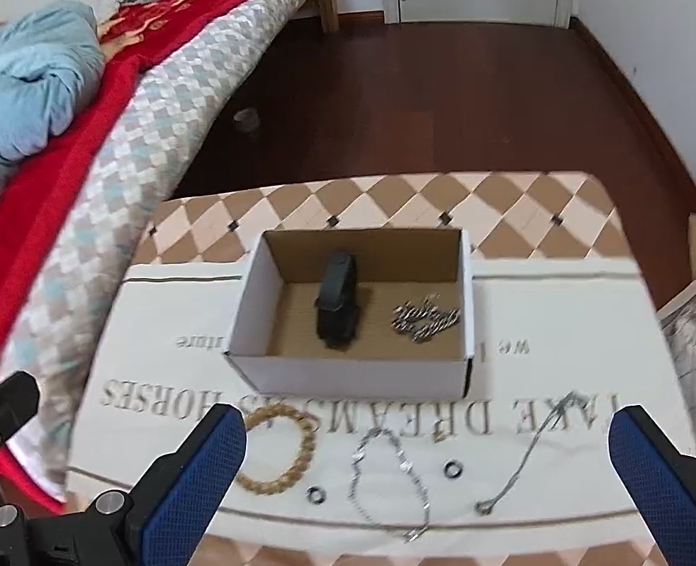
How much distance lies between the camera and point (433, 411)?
0.331 meters

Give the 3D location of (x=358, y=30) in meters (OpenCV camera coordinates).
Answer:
(0.004, -1.246, 1.920)

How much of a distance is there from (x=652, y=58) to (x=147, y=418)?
161.9 cm

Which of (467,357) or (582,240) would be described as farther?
(582,240)

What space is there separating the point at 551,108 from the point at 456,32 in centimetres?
77.7

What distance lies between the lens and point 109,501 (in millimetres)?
70

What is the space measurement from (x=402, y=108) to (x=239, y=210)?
1.063 metres

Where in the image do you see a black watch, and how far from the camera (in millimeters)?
(338, 308), 349 millimeters

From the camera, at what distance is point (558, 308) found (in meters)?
0.364

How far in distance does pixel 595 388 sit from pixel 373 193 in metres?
0.314

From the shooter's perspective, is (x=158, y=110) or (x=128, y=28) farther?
(x=128, y=28)

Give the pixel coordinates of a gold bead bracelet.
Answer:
(281, 457)

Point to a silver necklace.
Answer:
(391, 486)

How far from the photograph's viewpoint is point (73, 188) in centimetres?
56.5

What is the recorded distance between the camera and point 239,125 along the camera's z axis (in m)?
1.438

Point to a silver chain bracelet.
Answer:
(427,323)

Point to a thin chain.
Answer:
(526,457)

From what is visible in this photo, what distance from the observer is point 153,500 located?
72 mm

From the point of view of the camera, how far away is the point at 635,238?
3.065ft

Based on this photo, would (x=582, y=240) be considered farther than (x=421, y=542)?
Yes

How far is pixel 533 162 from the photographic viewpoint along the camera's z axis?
1153 mm

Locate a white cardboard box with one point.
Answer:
[352, 369]

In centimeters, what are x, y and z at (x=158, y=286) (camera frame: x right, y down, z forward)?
(-21.6, 0.4, 46.4)
